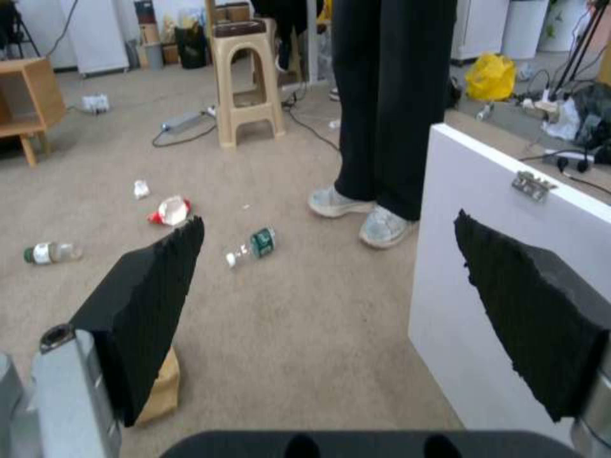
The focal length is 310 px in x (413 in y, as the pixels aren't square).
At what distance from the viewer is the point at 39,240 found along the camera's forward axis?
46.05 inches

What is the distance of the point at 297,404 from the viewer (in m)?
0.650

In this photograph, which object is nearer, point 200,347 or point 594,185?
point 200,347

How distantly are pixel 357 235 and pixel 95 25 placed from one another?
409.5cm

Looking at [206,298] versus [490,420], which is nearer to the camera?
[490,420]

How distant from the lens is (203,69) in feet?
12.220

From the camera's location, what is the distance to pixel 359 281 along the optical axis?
0.907m

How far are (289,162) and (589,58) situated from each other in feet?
8.744

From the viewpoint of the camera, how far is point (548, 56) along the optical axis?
307.7cm

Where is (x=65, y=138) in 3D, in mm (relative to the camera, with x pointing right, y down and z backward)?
(-1594, -448, -2064)

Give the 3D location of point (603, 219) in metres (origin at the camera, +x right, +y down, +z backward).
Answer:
(0.324, -0.007, -0.331)

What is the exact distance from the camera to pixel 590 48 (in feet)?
7.986

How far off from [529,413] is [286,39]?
2.692 m

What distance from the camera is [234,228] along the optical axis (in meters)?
1.154

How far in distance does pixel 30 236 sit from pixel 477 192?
59.04 inches

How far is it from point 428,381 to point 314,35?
2404 mm

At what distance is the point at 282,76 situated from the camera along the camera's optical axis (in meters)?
2.814

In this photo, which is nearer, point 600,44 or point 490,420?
point 490,420

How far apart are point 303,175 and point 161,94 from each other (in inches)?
83.18

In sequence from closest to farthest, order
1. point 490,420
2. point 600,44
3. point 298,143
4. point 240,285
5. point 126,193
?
point 490,420, point 240,285, point 126,193, point 298,143, point 600,44

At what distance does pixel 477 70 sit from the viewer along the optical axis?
87.29 inches

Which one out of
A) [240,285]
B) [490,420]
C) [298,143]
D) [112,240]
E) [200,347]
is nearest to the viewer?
[490,420]

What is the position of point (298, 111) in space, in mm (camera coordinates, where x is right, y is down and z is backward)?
(-39, -616, -2168)
